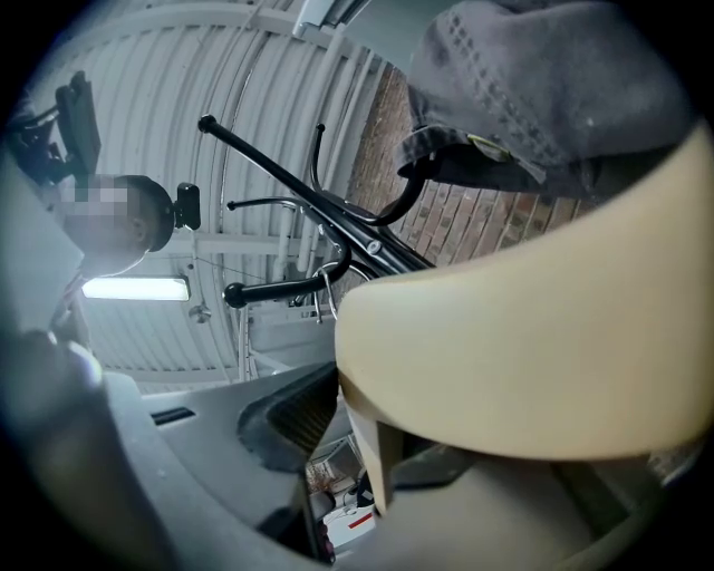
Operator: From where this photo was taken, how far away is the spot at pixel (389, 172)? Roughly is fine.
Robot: 835 millimetres
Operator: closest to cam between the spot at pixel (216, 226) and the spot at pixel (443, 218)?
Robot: the spot at pixel (443, 218)
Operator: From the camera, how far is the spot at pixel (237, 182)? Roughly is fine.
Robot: 1145 millimetres
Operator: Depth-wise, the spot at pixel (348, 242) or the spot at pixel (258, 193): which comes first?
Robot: the spot at pixel (348, 242)
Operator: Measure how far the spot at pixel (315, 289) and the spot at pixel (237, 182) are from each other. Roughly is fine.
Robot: 1672 millimetres
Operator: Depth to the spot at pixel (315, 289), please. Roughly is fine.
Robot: 136 millimetres
